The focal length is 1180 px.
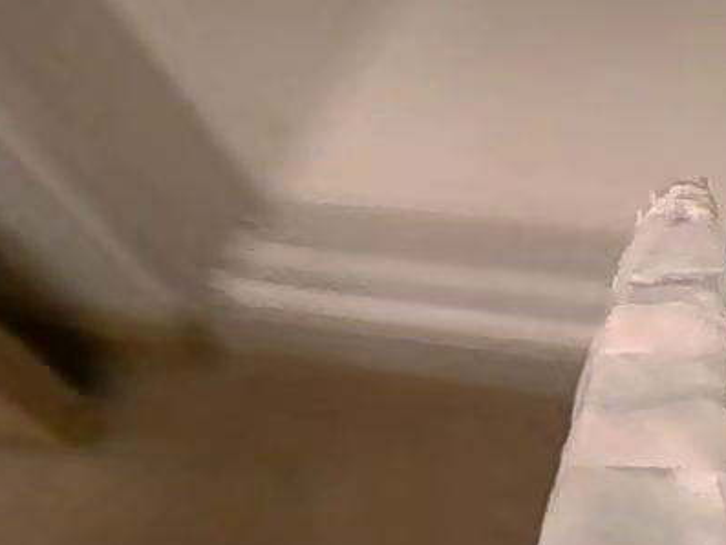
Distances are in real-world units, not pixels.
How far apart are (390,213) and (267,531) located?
281 mm

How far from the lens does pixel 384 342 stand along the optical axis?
100.2cm

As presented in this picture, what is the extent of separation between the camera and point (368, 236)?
102.0 centimetres

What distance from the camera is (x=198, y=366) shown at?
44.08 inches

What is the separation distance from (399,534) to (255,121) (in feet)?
1.19

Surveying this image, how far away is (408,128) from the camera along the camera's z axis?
1.06m

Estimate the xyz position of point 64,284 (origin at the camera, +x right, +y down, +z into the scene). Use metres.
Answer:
(-0.250, 0.011, 1.091)

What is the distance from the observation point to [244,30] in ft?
3.26

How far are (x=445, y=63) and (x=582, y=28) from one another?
0.427 ft

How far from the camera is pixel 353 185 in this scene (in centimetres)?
104.9

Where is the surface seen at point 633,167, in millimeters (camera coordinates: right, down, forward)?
(218, -86, 932)

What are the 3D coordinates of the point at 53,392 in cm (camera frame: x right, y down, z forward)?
(-25.3, 10.2, 106.3)

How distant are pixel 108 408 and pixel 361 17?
16.71 inches

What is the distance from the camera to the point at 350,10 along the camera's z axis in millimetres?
1097

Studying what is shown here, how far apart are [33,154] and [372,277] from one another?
0.27 meters

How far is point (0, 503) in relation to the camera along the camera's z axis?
1129 millimetres

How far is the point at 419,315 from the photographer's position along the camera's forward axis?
0.96 metres
